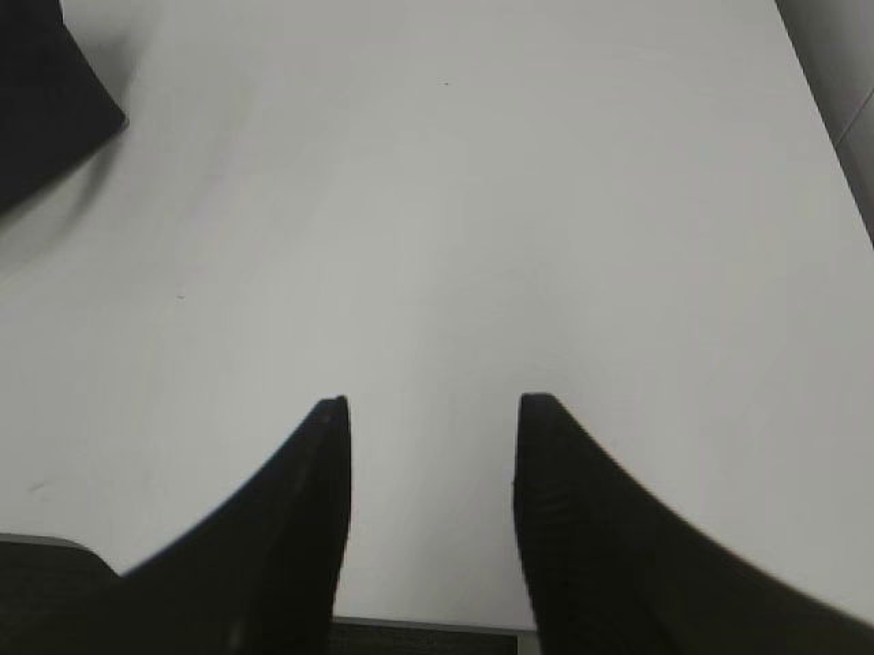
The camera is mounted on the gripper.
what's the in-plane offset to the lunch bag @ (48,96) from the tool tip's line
Left: 225 millimetres, then up: 18 millimetres.
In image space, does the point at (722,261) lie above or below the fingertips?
Above.
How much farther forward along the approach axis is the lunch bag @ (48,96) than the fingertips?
328 millimetres.
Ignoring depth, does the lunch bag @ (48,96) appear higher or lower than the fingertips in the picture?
Higher.
